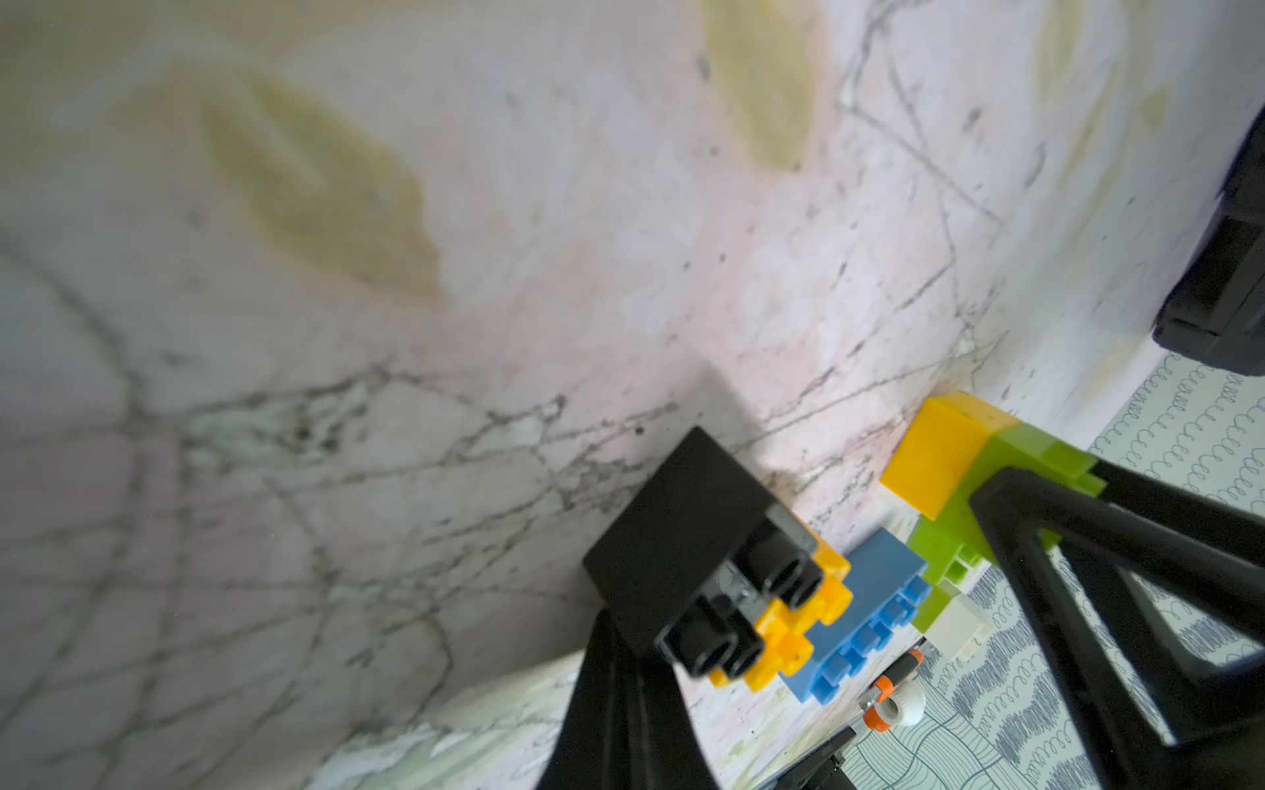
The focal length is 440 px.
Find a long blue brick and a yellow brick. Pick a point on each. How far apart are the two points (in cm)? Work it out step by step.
Long blue brick: pixel (885, 582), depth ≈ 16.6 cm
Yellow brick: pixel (955, 423), depth ≈ 13.6 cm
Difference across the image ≈ 5.8 cm
Depth difference = 16.6 − 13.6 = 3.0 cm
Total distance = √(difference across the image² + depth difference²) = √(5.8² + 3.0²) = 6.5 cm
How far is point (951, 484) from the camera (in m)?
0.14
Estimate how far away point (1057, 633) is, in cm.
11.0
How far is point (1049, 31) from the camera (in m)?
0.08
